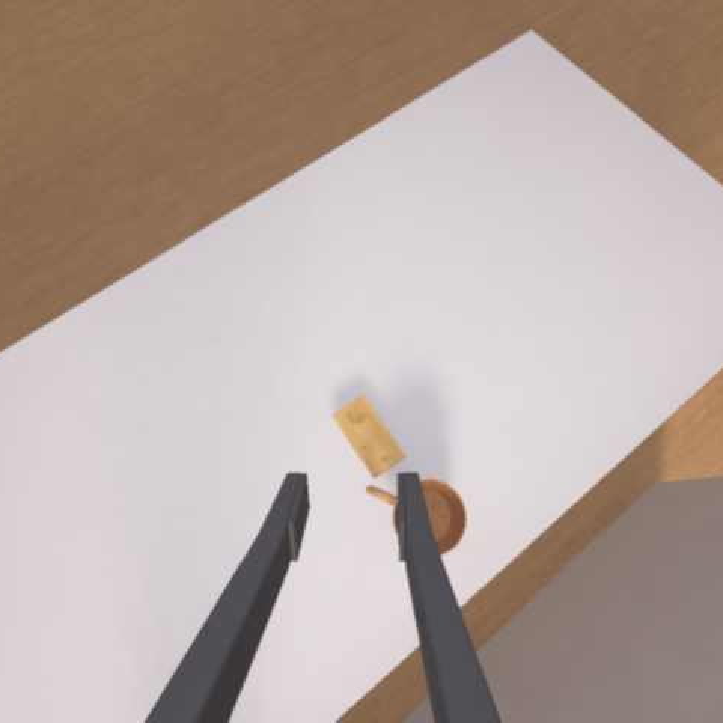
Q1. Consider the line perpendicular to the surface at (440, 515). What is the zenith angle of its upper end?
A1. ~0°.

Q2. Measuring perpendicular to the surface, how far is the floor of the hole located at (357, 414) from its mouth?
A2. ~0.6 cm.

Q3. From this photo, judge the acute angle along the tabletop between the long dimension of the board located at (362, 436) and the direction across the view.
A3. ~57°.

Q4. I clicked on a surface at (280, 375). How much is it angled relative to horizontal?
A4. ~0°.

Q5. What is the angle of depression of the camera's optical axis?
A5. ~71°.

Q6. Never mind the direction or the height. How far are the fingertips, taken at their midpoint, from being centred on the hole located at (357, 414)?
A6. ~10.5 cm.

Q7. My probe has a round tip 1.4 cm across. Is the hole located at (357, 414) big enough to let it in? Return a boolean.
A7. True

